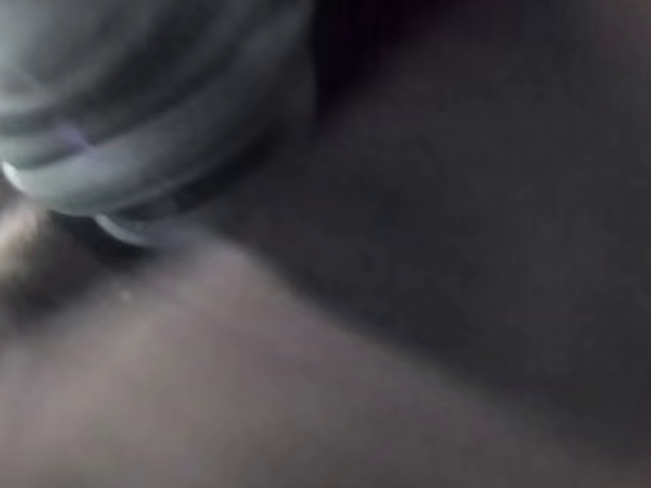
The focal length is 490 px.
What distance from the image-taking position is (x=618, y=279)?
2.50 inches

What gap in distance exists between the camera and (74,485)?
2.49 inches

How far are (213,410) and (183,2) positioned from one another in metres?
0.060

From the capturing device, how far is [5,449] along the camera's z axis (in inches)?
2.65

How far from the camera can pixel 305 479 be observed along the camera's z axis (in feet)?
0.215

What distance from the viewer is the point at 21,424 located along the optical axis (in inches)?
2.75

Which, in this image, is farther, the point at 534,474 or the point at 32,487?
the point at 534,474

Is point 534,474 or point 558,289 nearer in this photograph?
point 558,289

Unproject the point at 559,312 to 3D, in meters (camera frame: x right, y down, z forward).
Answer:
(0.028, 0.009, 0.062)

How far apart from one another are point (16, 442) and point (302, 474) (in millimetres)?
44

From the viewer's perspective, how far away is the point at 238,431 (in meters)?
0.071

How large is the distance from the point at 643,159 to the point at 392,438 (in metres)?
0.063

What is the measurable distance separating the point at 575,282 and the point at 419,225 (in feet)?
0.074

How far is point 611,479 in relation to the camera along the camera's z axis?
90 mm

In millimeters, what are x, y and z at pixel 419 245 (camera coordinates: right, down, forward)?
(12, 0, 65)

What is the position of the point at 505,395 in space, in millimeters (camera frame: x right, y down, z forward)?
(28, 24, 79)

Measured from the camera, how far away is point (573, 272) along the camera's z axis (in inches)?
2.53

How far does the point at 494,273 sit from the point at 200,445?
0.154 feet

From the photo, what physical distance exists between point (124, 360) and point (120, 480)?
0.020 meters

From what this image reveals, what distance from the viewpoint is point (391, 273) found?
60 millimetres
